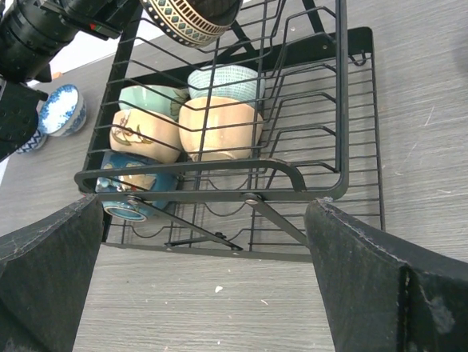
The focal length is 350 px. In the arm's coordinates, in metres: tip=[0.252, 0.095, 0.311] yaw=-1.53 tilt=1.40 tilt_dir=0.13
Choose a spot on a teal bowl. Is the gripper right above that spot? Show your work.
Teal bowl: at (160, 99)
Going straight down, the gripper lands at: (336, 294)
Error right in the image ≈ -0.178 m
Error up in the image ≈ 0.264 m
Image right, in the arm's axes = (cos(yaw), sin(yaw)) = (cos(-1.53), sin(-1.53)) = (0.041, -0.999)
Image up, in the arm's axes = (-sin(yaw), cos(yaw)) = (0.999, 0.041)
Move = error right × image right + error up × image up = -0.178 × (0.041, -0.999) + 0.264 × (0.999, 0.041) = (0.256, 0.189) m
Goal = tip + move = (0.252, 0.095) + (0.256, 0.189) = (0.508, 0.284) m
Length of the move = √(0.256² + 0.189²) = 0.318 m
Lined up (within 0.02 m)? 0.318 ≥ 0.02, so no
